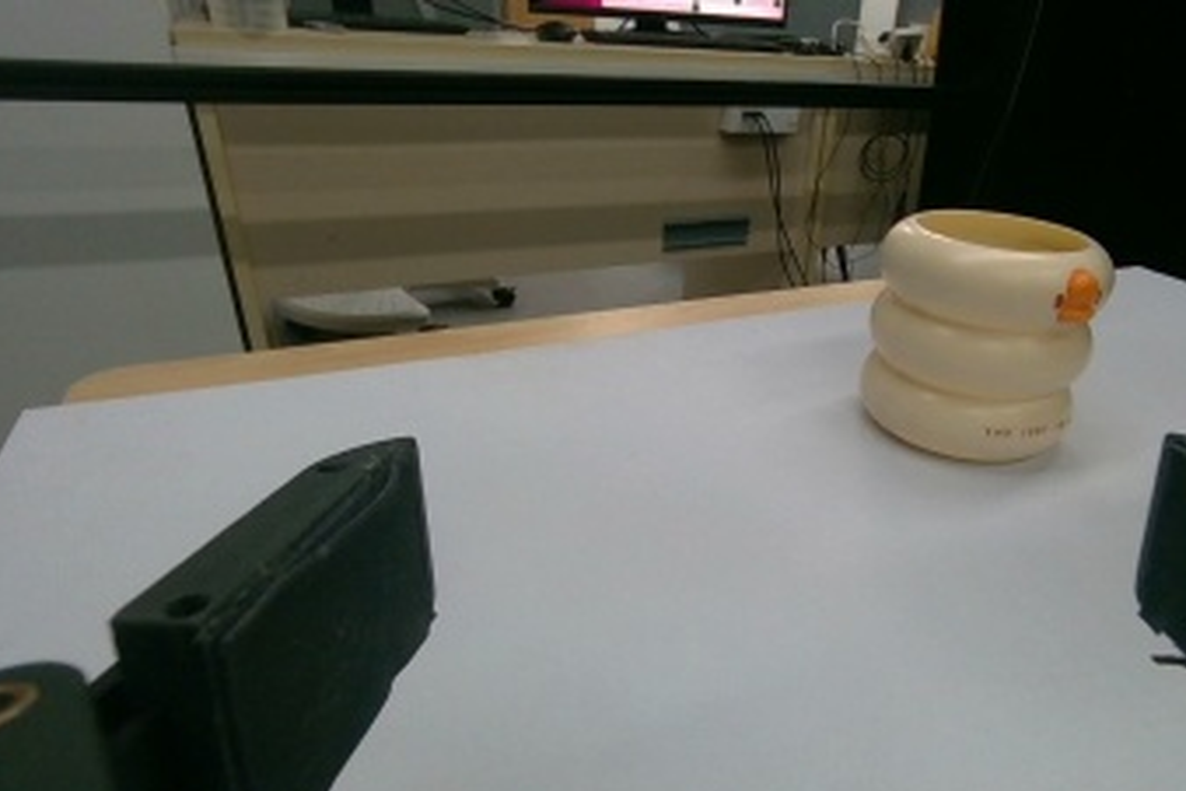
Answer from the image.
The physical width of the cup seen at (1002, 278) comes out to 94 mm.
